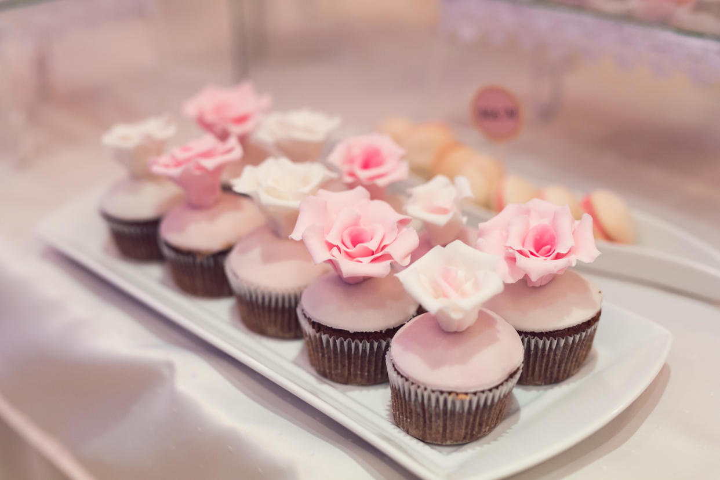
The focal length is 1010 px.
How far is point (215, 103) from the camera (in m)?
0.719
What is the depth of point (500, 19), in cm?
78.9
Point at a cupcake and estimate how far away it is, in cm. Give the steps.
Position in the image: (452, 349)
Opposite edges: (448, 443), (458, 240)
Span in pixels = √((458 − 448)² + (443 − 240)²) = 203 px
Real span ≈ 10.0 cm
Distance from the camera = focal length × real span ÷ span in pixels = 1010 × 10.0 ÷ 203 = 49.8 cm
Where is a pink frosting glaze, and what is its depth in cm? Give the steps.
Position in the image: (457, 352)
Opposite edges: (389, 354), (523, 352)
Span in pixels = √((523 − 389)² + (354 − 352)²) = 134 px
Real span ≈ 6.6 cm
Distance from the camera = focal length × real span ÷ span in pixels = 1010 × 6.6 ÷ 134 = 49.7 cm
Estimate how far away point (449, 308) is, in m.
0.478
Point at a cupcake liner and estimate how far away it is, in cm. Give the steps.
Position in the image: (446, 408)
Opposite edges: (393, 406), (504, 411)
Span in pixels = √((504 − 393)² + (411 − 406)²) = 111 px
Real span ≈ 5.5 cm
Distance from the camera = focal length × real span ÷ span in pixels = 1010 × 5.5 ÷ 111 = 50.0 cm
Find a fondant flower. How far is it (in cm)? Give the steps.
Position in the image: (355, 234)
Opposite edges: (299, 217), (411, 251)
Span in pixels = √((411 − 299)² + (251 − 217)²) = 117 px
Real span ≈ 6.1 cm
Distance from the camera = focal length × real span ÷ span in pixels = 1010 × 6.1 ÷ 117 = 52.7 cm
